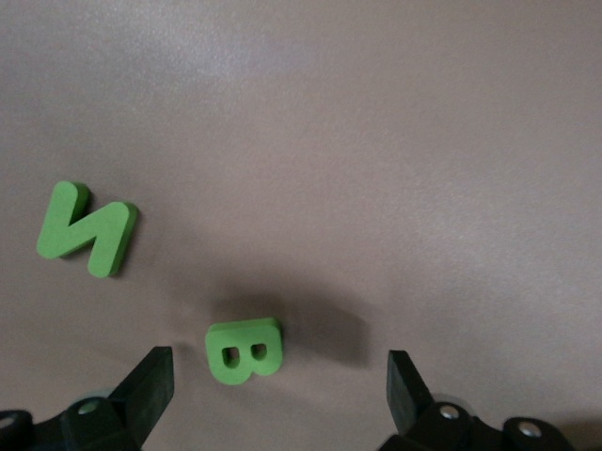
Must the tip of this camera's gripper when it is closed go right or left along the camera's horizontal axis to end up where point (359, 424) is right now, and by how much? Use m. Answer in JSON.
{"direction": "right", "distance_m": 0.036}

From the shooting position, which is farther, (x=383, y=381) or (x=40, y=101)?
(x=383, y=381)

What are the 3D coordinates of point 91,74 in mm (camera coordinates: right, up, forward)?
(-81, 59, 138)

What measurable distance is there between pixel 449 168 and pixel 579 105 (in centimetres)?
5.8

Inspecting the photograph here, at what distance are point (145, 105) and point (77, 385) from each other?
123 millimetres

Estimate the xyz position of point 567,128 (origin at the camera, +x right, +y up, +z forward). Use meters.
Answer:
(0.108, 0.041, 0.148)

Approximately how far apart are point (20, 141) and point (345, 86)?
0.128 meters

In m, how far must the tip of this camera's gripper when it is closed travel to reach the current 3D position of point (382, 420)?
0.053

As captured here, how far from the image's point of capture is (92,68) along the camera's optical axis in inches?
5.40

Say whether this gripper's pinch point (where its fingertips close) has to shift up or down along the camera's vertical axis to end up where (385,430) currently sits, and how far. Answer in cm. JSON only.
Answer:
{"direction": "down", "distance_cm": 3.1}

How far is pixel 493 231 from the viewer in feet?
0.504

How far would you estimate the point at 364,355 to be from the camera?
0.160 m

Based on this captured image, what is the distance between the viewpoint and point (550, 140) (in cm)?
14.8

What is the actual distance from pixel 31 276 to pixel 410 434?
0.507ft

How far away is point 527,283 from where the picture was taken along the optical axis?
0.158 m

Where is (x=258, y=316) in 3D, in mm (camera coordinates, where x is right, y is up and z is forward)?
(-20, -37, 156)

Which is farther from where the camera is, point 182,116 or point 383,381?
point 383,381

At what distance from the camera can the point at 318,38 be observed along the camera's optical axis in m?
0.139

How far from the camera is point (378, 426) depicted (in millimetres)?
166

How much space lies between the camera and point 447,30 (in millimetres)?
140

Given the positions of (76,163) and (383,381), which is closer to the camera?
(76,163)

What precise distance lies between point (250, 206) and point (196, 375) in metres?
0.079

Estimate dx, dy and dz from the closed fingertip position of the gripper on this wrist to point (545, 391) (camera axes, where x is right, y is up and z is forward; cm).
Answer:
(12.2, -1.3, 0.3)

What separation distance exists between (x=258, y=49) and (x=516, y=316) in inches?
6.16

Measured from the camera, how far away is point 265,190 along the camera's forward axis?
147 millimetres
